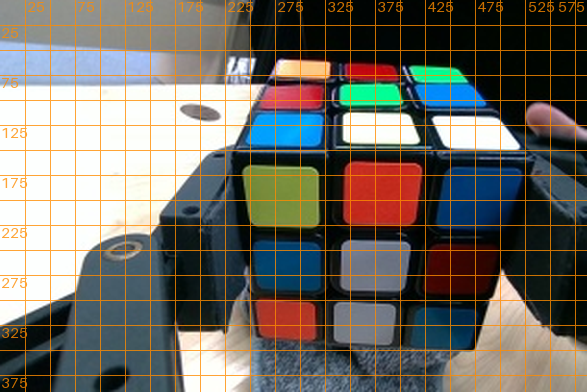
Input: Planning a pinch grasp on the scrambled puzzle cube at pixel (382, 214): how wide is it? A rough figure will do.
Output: I'd put it at 6cm.
